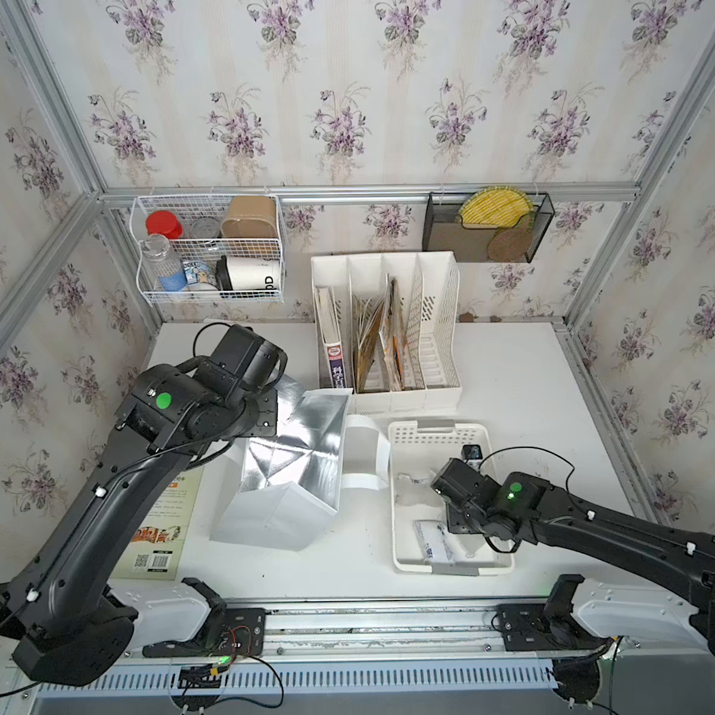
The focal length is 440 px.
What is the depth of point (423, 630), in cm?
76.4
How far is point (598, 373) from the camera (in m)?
1.174
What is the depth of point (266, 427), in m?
0.571
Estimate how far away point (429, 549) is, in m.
0.797
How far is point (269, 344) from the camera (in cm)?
47.9
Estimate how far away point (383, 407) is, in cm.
99.3
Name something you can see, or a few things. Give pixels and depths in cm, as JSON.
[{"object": "colourful human history book", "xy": [394, 354], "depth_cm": 91.2}]
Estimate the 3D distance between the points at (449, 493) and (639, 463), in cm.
63.1
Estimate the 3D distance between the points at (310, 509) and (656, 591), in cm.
46.1
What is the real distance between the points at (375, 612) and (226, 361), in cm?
57.9
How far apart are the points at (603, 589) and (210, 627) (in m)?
0.572
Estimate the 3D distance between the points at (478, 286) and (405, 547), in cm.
70.8
